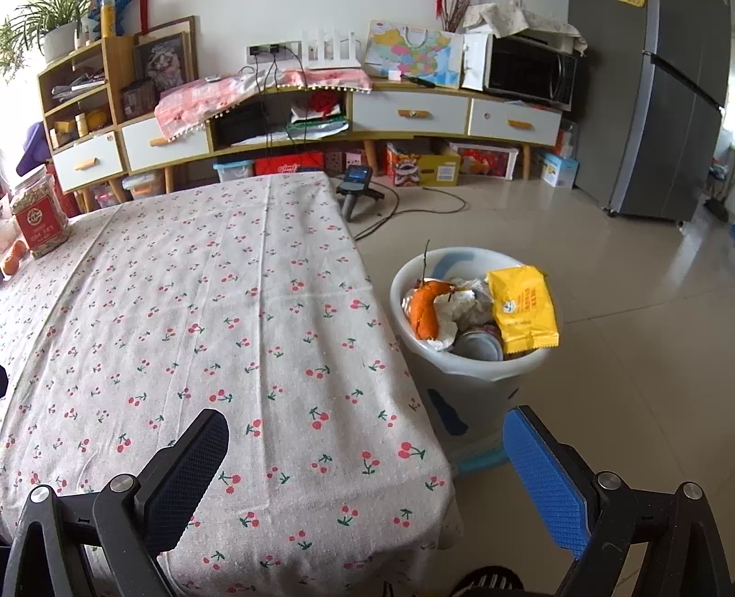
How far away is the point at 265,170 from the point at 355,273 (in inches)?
43.92

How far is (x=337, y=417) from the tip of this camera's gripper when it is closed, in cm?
10.9

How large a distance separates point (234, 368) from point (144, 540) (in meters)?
0.220

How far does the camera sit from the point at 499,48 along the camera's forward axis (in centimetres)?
94.5

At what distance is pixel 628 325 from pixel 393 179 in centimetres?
102.4

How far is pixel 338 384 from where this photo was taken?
24.9 centimetres

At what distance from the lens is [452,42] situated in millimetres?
1077

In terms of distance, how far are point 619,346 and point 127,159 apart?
1876mm

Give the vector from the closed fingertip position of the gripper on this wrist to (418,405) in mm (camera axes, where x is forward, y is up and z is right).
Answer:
(114, -40, 39)

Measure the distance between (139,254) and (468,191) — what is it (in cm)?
124.5

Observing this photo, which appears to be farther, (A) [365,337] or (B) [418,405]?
(A) [365,337]

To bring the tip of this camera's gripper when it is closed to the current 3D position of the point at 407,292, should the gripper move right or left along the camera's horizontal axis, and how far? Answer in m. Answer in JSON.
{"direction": "right", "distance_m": 0.044}

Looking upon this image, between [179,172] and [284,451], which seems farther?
[179,172]

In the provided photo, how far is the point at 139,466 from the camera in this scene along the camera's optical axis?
0.181 metres

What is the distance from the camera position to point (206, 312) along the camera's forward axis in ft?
0.996

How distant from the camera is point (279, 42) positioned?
1.012 meters

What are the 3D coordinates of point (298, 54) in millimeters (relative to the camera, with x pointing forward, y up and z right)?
(1064, 1085, -293)

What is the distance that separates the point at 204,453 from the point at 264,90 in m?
1.317

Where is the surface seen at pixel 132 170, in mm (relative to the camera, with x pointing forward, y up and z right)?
(1035, 588, -1009)

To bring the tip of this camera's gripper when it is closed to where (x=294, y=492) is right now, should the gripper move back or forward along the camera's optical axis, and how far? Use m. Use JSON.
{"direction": "forward", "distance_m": 0.054}

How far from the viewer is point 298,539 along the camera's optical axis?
0.159 meters

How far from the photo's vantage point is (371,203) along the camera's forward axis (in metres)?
1.125

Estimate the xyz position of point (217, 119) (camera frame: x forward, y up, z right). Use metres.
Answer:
(1.040, 0.746, -0.596)

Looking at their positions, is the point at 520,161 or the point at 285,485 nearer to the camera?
the point at 285,485

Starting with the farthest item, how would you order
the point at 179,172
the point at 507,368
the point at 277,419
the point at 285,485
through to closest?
1. the point at 179,172
2. the point at 507,368
3. the point at 277,419
4. the point at 285,485

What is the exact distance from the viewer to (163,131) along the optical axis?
96.9 centimetres

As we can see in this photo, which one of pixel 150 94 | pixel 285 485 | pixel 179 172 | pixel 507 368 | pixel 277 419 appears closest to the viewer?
pixel 285 485
